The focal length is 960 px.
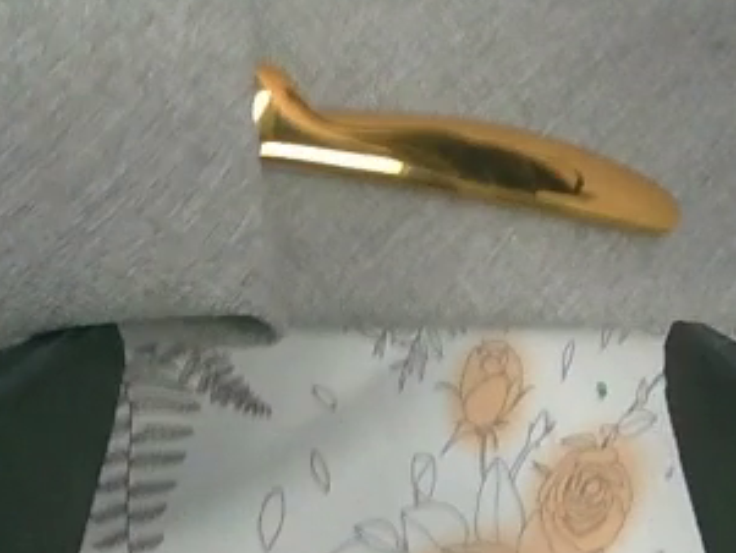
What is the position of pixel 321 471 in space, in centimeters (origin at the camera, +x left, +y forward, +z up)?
(0.9, 20.1, -4.0)

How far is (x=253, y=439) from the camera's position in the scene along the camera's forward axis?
0.194 meters

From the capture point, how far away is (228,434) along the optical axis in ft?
0.631

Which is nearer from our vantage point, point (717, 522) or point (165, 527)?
point (717, 522)

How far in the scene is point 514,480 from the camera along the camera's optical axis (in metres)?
0.220

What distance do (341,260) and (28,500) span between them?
9.4cm

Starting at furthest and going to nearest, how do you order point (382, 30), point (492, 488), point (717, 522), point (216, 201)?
point (492, 488), point (382, 30), point (216, 201), point (717, 522)

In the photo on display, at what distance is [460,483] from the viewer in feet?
0.703

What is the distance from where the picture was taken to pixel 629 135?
0.224 meters

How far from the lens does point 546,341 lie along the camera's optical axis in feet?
0.727

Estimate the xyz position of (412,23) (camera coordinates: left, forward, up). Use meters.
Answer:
(-0.009, 0.199, 0.053)

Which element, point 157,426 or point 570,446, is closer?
point 157,426

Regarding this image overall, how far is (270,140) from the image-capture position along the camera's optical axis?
0.184 meters

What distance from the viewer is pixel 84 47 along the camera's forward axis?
16.3 cm

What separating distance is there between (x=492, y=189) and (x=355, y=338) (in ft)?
0.141

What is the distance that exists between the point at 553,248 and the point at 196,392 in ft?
0.275

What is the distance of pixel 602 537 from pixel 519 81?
0.110m

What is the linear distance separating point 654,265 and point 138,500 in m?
0.127

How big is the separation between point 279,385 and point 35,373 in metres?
0.080

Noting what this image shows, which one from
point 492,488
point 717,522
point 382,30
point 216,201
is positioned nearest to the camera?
point 717,522

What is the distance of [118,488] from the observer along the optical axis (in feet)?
0.604

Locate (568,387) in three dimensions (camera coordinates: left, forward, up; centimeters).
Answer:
(-4.7, 22.5, -2.6)

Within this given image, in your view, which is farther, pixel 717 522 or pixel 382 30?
pixel 382 30
